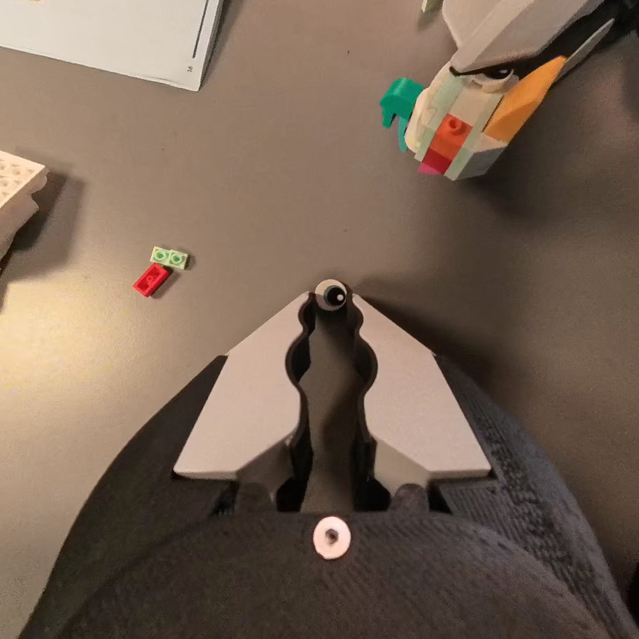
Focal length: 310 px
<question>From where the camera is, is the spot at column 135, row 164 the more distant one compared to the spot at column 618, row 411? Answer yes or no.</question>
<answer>Yes</answer>
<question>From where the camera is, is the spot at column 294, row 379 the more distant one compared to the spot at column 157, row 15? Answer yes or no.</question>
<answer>No</answer>
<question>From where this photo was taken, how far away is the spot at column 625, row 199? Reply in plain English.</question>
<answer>I'd estimate 15.8 cm.</answer>
